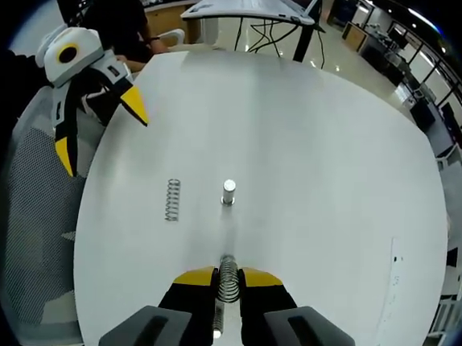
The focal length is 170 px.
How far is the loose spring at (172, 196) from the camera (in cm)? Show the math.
Real span ~ 5.6 cm
Opposite edges: (171, 221), (173, 179)
Apparent span = sqrt((173 - 171)**2 + (221 - 179)**2) = 42 px
Distance = focal length * real span / apparent span = 170 * 5.6 / 42 = 22.7 cm
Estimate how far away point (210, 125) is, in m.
0.25
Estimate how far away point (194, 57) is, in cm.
31.6
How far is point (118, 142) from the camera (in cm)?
24.3
